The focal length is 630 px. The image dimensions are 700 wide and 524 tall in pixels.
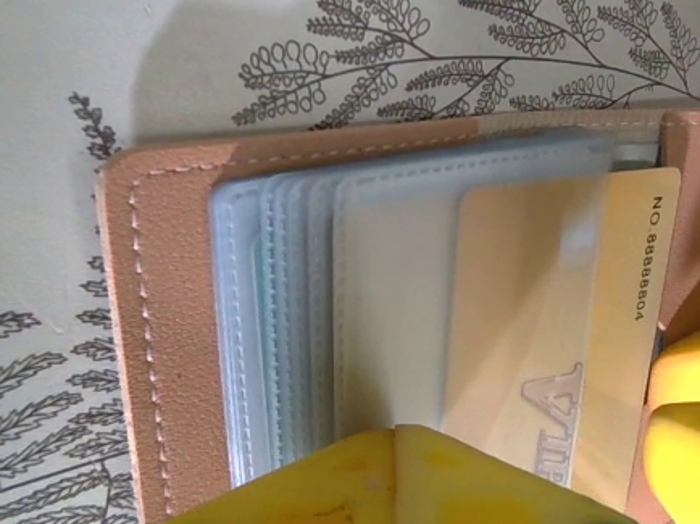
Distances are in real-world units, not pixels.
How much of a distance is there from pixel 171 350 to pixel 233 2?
0.045 meters

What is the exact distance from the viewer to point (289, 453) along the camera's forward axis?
9.0 cm

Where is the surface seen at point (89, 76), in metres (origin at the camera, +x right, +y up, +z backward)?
(-0.030, 0.022, -0.073)

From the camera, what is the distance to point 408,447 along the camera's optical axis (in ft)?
0.276

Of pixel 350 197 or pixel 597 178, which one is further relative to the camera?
pixel 597 178

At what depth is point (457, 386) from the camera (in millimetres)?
99

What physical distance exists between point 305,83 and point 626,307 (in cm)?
7.4

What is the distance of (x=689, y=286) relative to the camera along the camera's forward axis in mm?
127

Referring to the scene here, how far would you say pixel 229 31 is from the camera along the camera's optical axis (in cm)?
8.0

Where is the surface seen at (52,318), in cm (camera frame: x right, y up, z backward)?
(-3.6, -0.7, -7.9)

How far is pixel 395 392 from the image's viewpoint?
0.305ft

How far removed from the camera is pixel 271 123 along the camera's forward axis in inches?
3.41

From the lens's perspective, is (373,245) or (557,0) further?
(557,0)

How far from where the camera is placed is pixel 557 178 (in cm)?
9.7

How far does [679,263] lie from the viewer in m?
0.123

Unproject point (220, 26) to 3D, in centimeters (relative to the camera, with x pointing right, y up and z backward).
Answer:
(-1.6, 3.0, -7.9)

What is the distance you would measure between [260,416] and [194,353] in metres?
0.013

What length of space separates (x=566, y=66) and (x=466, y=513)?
0.081 m

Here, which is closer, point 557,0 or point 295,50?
point 295,50

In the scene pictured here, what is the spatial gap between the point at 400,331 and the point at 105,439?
0.140ft
